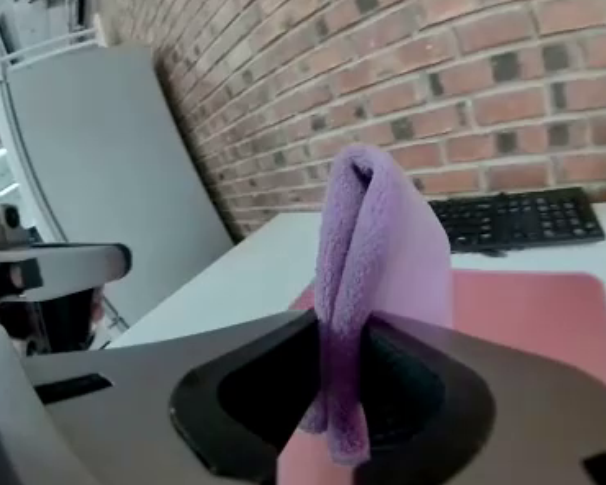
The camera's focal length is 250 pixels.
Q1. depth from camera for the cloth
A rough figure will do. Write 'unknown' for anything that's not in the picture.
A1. 0.09 m.

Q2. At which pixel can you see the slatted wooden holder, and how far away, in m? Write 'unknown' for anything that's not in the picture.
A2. unknown

